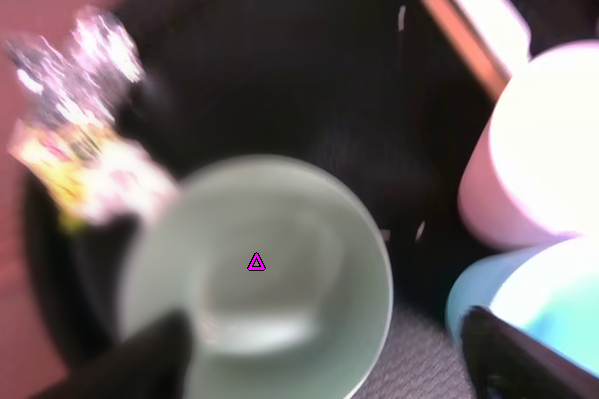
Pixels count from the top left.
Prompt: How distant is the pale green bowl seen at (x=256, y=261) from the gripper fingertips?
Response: 4.5 in

